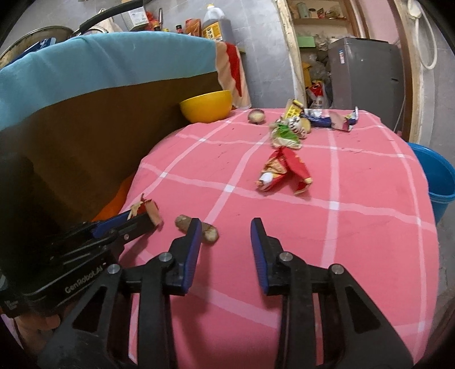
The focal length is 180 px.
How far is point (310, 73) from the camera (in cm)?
131.6
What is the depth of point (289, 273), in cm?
6.5
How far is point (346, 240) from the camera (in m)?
0.100
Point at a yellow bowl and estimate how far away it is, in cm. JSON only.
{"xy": [208, 109], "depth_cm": 37.0}
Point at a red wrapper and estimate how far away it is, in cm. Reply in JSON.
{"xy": [284, 170], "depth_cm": 15.5}
